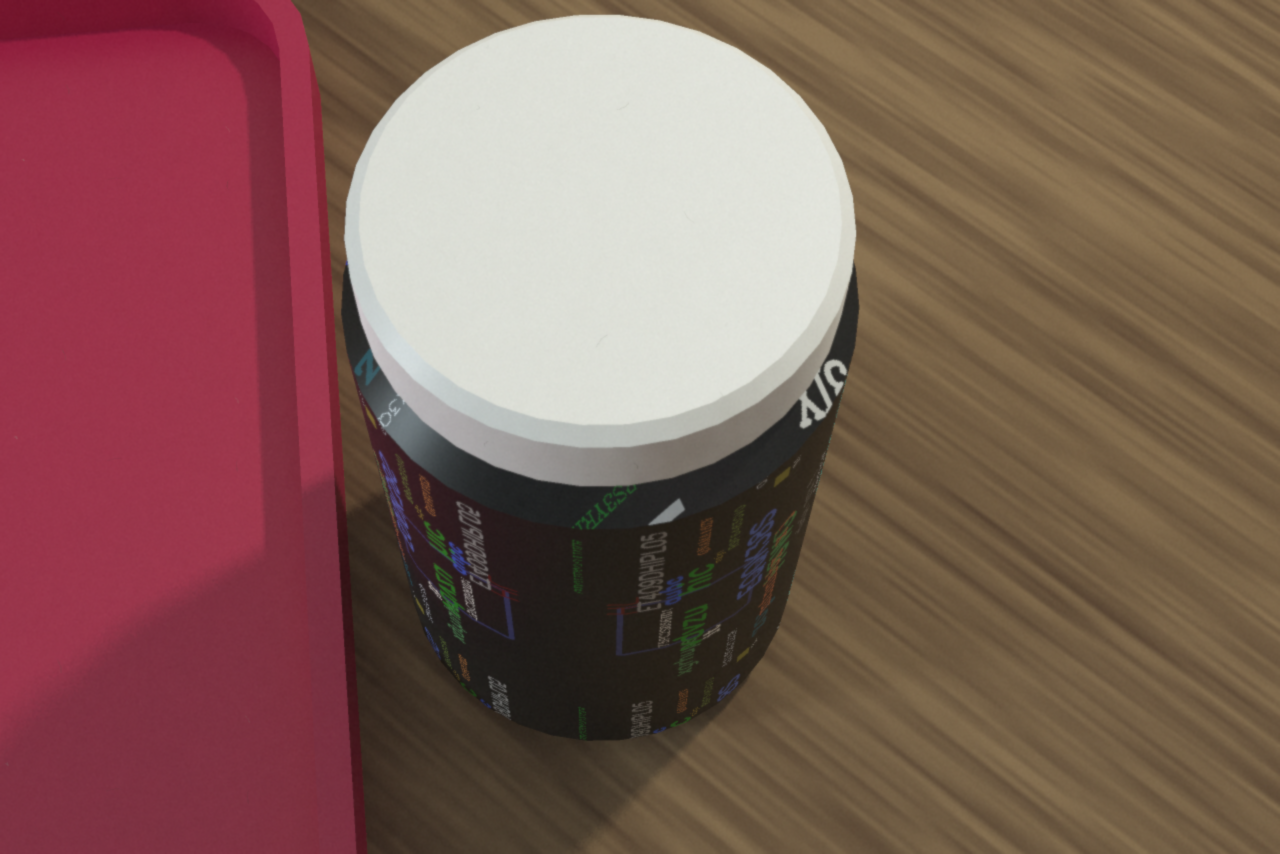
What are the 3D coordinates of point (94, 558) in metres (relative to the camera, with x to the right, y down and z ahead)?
(-0.099, 0.024, 0.324)

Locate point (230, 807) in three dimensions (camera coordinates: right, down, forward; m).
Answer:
(-0.070, 0.065, 0.305)

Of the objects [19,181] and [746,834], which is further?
[19,181]

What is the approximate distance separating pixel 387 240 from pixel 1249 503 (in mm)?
192

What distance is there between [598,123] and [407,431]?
4.6 centimetres

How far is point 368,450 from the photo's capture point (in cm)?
33.8

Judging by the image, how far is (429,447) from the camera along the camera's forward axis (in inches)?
8.90

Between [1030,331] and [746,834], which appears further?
[1030,331]

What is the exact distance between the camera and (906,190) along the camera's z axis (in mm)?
367

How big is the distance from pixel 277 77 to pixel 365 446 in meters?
0.087

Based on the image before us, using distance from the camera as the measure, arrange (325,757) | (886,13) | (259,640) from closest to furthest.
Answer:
(325,757), (259,640), (886,13)

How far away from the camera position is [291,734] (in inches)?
12.23

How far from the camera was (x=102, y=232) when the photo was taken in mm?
355

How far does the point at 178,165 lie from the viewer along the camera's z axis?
36.2cm

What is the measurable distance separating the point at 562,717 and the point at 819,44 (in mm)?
164

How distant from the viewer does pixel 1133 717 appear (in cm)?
31.8

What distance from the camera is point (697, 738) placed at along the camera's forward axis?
315 mm

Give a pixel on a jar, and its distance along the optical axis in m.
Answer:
(600, 361), 0.212 m
